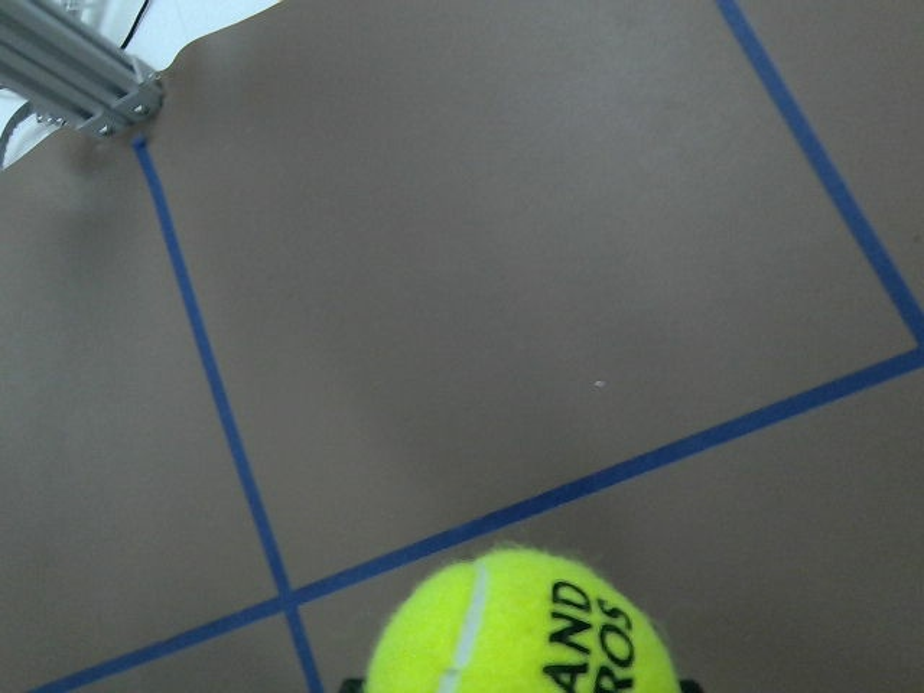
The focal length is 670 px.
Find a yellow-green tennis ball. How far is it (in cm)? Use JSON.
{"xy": [514, 620], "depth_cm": 12.6}
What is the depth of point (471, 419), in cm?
40.0
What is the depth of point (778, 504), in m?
0.346
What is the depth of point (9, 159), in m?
0.654
